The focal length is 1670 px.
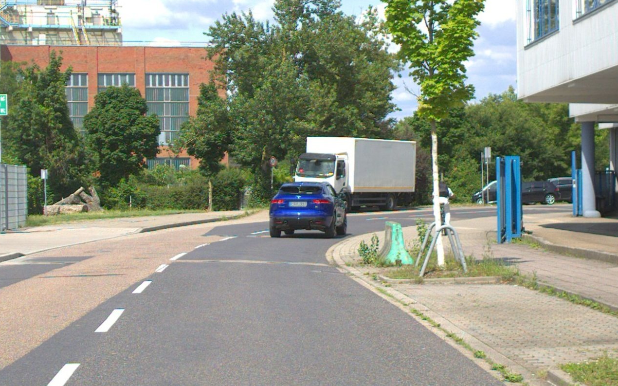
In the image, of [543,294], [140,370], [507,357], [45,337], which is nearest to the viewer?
[140,370]

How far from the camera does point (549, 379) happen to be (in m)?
12.9

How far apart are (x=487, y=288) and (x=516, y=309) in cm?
455

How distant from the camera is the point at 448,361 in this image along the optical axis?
1416 cm

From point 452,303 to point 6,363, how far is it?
29.5 ft

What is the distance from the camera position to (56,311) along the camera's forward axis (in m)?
19.3

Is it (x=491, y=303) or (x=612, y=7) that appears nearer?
(x=491, y=303)

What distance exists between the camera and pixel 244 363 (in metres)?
13.6

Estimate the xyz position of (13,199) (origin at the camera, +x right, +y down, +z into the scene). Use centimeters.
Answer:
(-874, 20, 4912)

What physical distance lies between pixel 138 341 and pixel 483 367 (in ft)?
11.3

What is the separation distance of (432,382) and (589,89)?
35713mm

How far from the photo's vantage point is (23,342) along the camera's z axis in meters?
15.4

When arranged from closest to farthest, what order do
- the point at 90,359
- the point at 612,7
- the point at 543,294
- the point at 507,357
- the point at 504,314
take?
the point at 90,359 → the point at 507,357 → the point at 504,314 → the point at 543,294 → the point at 612,7

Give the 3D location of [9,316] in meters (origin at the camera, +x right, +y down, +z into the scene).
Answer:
(-3.37, 1.38, 18.66)

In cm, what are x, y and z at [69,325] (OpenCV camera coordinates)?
(-247, 136, 1714)

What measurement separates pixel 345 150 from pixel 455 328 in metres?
60.7

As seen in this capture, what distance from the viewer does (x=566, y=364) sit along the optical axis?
45.3ft

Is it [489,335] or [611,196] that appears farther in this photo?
[611,196]

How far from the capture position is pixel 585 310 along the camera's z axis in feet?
64.6

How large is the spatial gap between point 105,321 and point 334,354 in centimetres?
384

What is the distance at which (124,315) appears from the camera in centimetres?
1841

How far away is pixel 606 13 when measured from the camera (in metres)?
45.2

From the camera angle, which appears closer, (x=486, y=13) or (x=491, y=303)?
(x=491, y=303)
